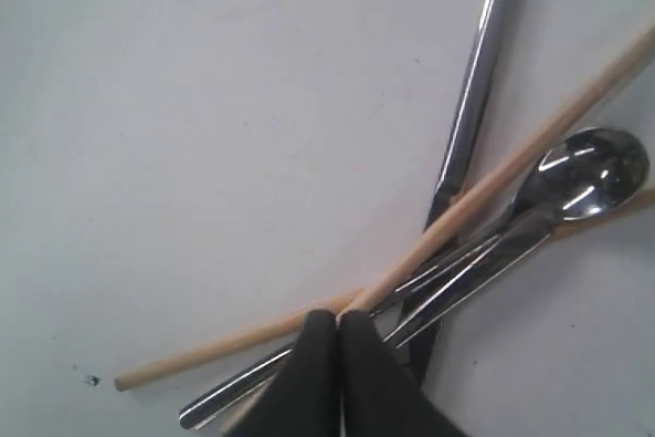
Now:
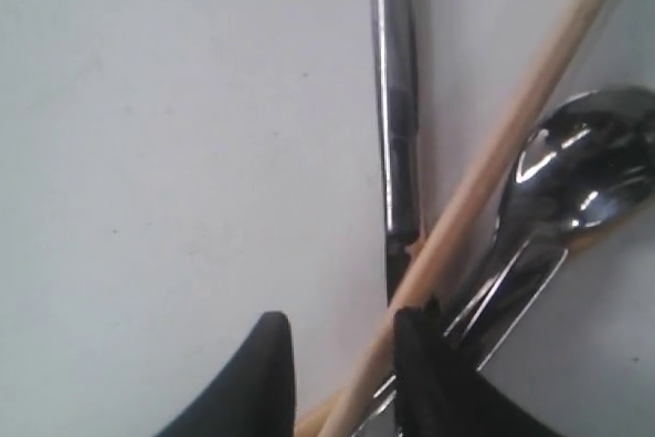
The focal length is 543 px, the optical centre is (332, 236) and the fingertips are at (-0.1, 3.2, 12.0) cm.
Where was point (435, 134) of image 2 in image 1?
[493, 124]
